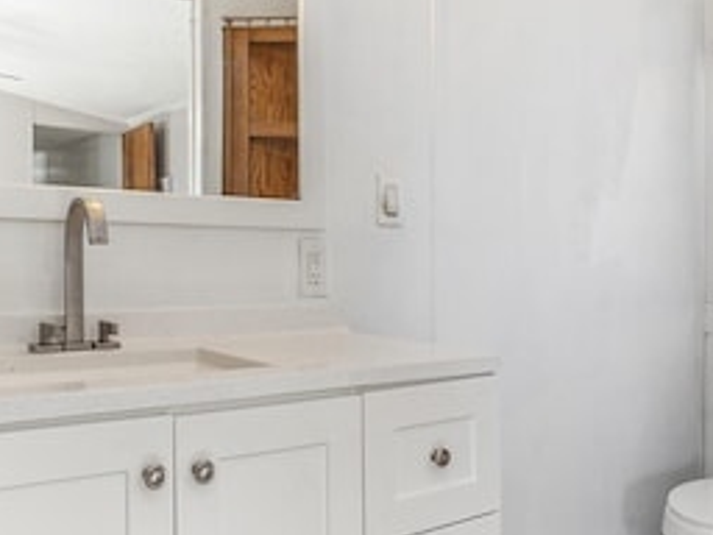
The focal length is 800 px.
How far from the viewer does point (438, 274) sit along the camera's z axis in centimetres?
206

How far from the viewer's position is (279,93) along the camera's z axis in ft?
5.88

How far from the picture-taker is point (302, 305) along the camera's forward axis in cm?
183

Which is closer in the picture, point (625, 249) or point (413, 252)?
point (413, 252)

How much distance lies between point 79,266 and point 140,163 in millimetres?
259

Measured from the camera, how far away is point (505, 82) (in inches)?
87.4

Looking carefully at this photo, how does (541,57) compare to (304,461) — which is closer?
(304,461)

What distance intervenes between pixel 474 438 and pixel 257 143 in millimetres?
787

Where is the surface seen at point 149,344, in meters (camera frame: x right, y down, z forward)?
(-0.40, 0.15, 1.59)

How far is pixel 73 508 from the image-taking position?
1079 mm

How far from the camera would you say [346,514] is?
1306 millimetres

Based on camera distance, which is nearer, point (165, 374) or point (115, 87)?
point (165, 374)

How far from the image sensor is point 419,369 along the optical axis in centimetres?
139

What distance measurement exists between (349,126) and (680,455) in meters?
1.73

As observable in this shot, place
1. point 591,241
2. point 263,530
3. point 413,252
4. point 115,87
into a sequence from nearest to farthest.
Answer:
1. point 263,530
2. point 115,87
3. point 413,252
4. point 591,241

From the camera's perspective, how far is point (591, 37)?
2.46 meters

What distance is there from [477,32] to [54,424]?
1.55 meters

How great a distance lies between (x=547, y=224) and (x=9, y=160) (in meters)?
1.45

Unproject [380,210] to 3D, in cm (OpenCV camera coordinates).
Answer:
(6, -14, 195)

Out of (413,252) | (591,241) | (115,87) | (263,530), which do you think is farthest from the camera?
(591,241)

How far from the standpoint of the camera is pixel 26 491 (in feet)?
3.44

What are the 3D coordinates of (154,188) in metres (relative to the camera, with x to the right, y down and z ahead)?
(-0.40, -0.16, 1.64)

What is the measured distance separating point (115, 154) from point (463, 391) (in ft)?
2.68
